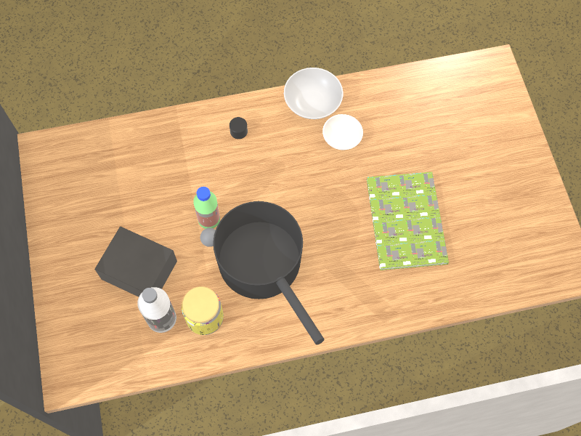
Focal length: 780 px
Is the bowl at column 313, row 93 out past 5m from the camera? Reply YES or NO.
=> NO
Depth to the book at column 407, row 221, please. Measure in meters.
=> Roughly 1.88m
How far away does the bottle at column 206, row 208 sit from the point where this was shot, in meters?
=> Roughly 1.77m
Checking: how far is the cylinder at column 238, row 128 from my camera right now, in meters?
=> Roughly 1.94m
How far do you reckon the point at column 136, row 248 is from the bowl at column 313, row 93, in meters?
=> Roughly 0.62m
Range to the point at column 261, row 213, in meters?
=> Roughly 1.83m
